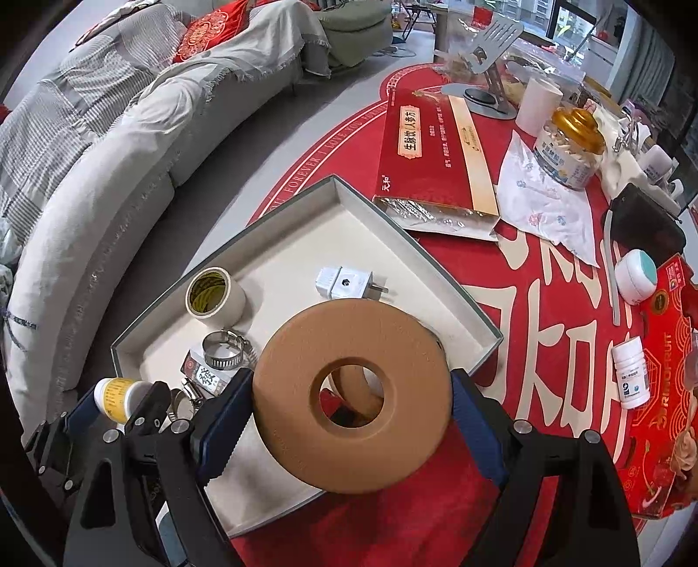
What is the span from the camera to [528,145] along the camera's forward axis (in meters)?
0.305

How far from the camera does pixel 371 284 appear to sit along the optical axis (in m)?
0.214

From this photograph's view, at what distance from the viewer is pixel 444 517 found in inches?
5.92

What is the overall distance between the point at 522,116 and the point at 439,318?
401 millimetres

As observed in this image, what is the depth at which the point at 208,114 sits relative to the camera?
25.59 inches

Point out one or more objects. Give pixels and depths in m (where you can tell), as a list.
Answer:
- small white bottle [631,375]
- gold-lidded jar [567,144]
- round teal-topped tub [637,275]
- long red gift box [419,148]: 0.265 m
- small printed packet [205,375]: 0.191 m
- crumpled white wrapper [550,210]: 0.247 m

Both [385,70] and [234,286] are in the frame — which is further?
[385,70]

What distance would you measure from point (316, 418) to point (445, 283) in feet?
0.472

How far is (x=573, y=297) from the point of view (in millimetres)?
211

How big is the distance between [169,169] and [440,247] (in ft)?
2.746

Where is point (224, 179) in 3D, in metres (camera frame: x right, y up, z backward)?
(-0.498, 0.467, -0.899)

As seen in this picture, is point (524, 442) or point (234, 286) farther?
point (234, 286)

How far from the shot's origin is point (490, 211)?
22.6 cm

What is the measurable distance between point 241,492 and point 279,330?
0.167 m

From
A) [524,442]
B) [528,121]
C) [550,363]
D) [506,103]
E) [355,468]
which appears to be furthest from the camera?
[506,103]

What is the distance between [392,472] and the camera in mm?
89

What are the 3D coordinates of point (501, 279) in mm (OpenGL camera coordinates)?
(140, 18, -223)

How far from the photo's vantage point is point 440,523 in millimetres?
149
